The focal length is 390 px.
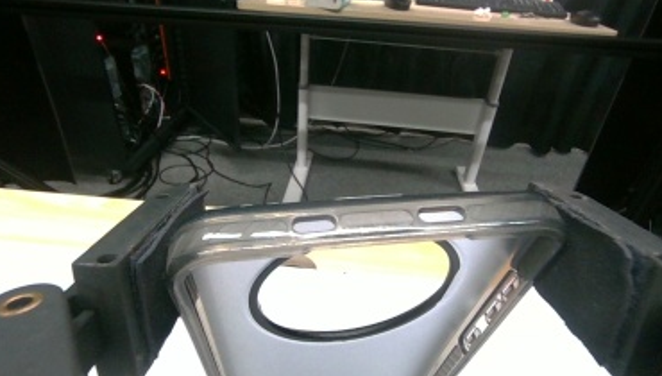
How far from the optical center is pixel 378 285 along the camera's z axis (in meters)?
0.32

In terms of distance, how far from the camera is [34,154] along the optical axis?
4.185 feet

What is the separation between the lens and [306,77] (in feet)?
5.04

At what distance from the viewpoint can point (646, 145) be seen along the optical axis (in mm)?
1036

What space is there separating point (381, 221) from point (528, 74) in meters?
2.08

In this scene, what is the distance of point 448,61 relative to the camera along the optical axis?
1.60 metres

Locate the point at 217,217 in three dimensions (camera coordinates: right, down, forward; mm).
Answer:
(-22, 6, 75)

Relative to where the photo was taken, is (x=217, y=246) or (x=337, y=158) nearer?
(x=217, y=246)

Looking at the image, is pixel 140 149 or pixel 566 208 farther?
pixel 140 149

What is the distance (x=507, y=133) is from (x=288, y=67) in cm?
118.9

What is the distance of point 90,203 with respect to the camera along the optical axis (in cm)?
42.2

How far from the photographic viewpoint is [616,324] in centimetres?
7.3

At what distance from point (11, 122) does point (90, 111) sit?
0.787 ft

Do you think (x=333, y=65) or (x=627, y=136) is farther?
(x=333, y=65)

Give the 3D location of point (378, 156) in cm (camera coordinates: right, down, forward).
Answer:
(23.5, -15.5, 194.1)

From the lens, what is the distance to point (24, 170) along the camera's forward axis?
1.31m

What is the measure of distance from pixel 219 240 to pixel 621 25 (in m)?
2.16

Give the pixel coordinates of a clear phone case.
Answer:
(373, 222)
